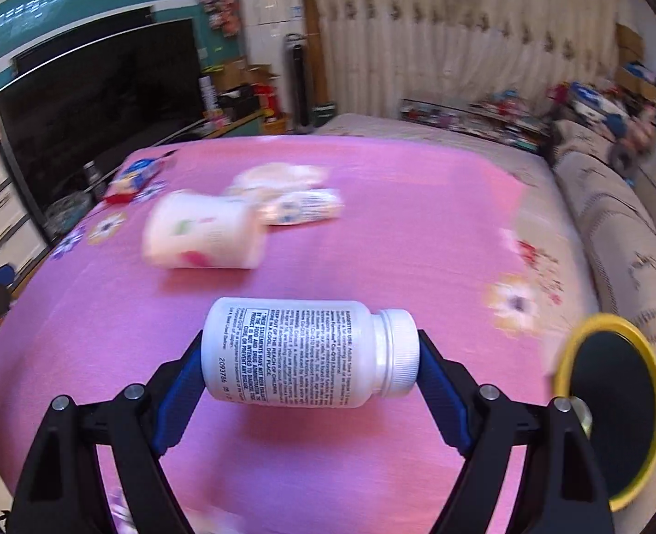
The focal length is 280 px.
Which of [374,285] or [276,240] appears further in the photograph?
[276,240]

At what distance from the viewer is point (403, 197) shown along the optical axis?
306 mm

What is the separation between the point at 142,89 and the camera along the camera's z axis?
126.0 centimetres

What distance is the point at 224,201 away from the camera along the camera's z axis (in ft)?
0.73

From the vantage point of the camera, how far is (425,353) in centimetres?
9.9

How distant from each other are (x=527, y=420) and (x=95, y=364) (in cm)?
28.6

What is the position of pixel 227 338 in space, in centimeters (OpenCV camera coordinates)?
(-3.6, 2.6, 9.6)

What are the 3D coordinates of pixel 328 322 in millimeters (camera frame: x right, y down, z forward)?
(0, 21, 104)

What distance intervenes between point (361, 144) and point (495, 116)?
7.558 ft

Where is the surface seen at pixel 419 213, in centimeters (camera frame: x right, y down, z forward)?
(9.7, -5.6, 28.6)

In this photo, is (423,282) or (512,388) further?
(423,282)

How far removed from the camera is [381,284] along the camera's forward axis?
22.7cm

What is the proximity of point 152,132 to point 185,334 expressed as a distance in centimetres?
191.2

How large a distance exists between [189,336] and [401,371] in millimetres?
168

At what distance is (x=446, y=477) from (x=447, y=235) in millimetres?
213

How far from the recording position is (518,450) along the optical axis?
0.12m

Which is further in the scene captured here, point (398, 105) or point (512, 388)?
point (398, 105)

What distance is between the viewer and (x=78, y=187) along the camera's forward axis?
1101 mm

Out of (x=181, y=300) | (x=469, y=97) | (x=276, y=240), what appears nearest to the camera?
(x=181, y=300)

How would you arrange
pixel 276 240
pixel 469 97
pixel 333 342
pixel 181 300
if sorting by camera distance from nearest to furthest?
pixel 333 342, pixel 181 300, pixel 276 240, pixel 469 97

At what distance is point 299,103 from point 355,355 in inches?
101.67

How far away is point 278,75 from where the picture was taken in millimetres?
2035

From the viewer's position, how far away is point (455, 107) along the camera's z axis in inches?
83.17
